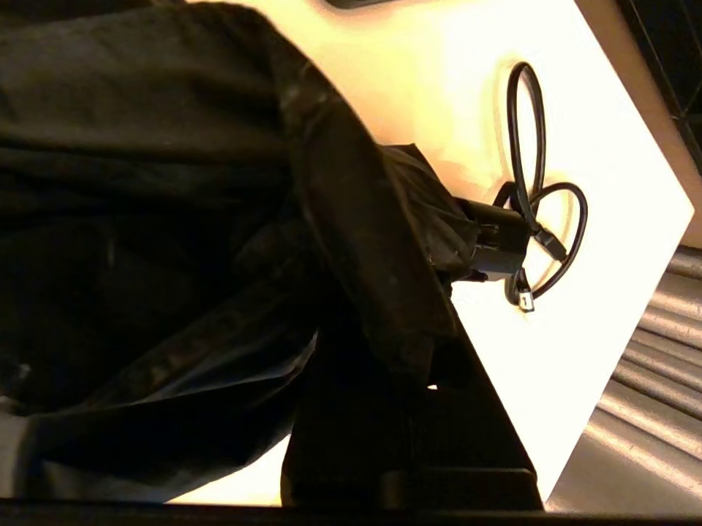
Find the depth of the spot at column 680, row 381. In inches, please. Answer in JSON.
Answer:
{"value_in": 23}
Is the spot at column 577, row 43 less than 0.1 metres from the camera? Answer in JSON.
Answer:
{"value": false}
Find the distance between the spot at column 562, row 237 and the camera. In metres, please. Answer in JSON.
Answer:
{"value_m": 0.30}
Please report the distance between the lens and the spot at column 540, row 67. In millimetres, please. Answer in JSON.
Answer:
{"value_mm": 253}
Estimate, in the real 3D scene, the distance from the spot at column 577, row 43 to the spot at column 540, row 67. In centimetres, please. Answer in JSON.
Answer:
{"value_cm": 4}
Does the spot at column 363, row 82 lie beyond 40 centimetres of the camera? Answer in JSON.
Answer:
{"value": false}
